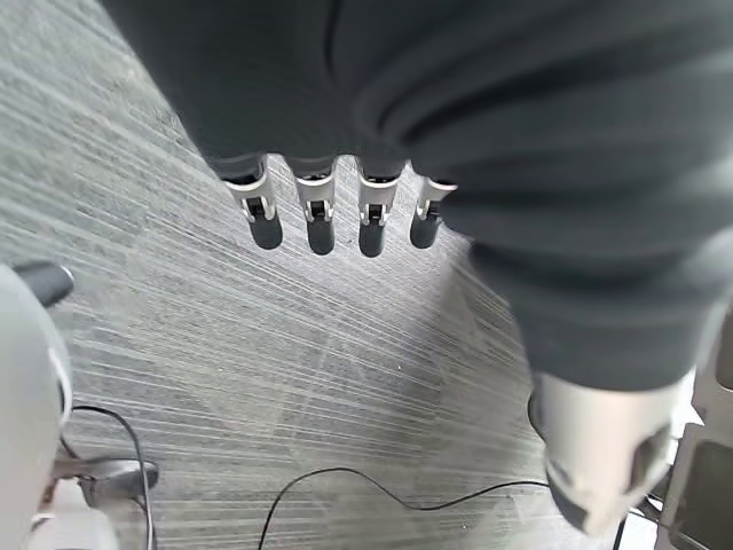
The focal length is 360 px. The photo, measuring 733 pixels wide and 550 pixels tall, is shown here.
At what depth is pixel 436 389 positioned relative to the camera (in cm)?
111.2

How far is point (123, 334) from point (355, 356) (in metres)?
0.48

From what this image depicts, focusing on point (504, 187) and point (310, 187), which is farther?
point (310, 187)

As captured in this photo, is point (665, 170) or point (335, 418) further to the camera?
point (335, 418)

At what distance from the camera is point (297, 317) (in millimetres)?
762

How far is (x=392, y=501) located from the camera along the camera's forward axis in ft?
3.56

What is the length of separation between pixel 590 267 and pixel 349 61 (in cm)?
5.5

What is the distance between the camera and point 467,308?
112.9cm

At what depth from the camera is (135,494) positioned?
0.61 meters

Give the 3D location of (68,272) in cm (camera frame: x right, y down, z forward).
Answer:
(-44.0, -3.8, 51.8)

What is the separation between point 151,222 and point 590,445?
64.5 cm

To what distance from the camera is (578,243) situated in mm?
61

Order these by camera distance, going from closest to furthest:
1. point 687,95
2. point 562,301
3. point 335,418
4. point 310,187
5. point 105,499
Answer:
point 687,95 → point 562,301 → point 310,187 → point 105,499 → point 335,418

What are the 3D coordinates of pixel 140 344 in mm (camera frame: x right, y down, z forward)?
(-385, 77, 594)

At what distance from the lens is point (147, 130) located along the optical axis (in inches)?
21.20

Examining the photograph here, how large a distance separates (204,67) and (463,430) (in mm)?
1329

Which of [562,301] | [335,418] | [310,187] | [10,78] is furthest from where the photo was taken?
[335,418]

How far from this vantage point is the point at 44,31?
1.468 ft

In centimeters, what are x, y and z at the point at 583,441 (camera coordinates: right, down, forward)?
(5.2, 3.6, 8.9)

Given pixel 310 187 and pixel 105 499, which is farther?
pixel 105 499

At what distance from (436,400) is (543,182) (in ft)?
3.71

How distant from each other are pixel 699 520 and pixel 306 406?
0.81 meters

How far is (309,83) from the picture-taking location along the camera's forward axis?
68mm
